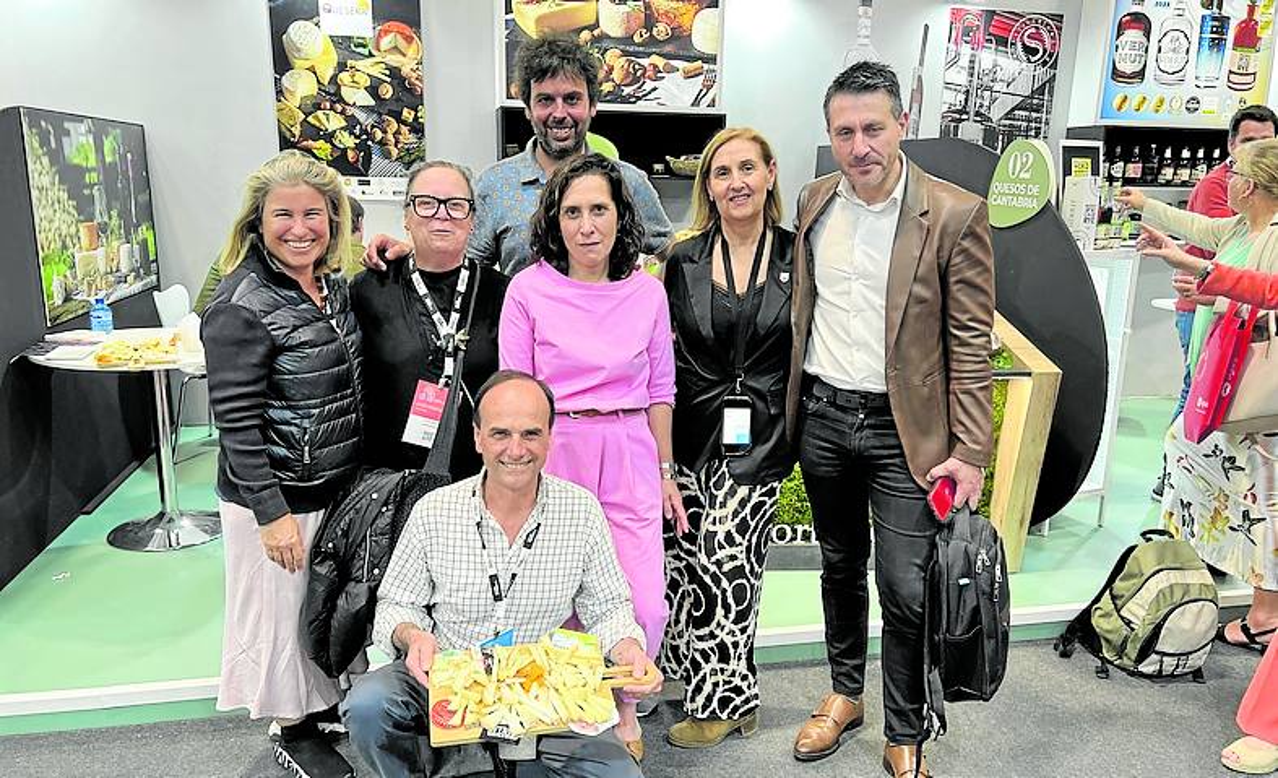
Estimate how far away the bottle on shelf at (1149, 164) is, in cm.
603.9
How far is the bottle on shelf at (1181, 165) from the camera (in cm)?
603.9
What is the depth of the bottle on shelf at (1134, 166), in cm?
596.5
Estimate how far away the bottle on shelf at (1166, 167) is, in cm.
602.3
